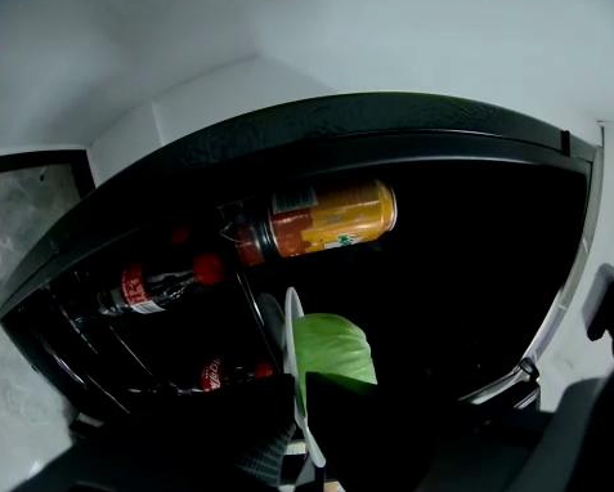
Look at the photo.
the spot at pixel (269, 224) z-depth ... 142 millimeters
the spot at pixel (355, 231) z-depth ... 149 millimeters
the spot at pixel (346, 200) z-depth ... 144 millimeters
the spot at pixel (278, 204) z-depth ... 142 millimeters
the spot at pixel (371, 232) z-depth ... 152 millimeters
